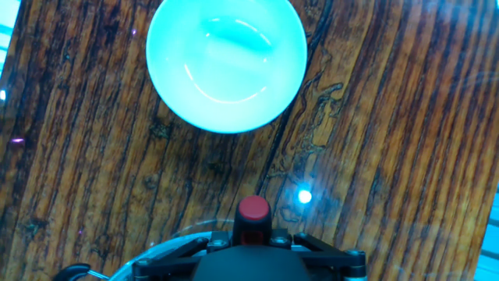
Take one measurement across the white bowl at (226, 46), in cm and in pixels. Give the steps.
Physical size ~ 15.3 cm
Opposite edges: (148, 66), (305, 66)
Apparent size = 305 - 148 = 157 px
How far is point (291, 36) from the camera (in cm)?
36.2
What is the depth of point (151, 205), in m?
0.410
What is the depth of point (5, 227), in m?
0.396
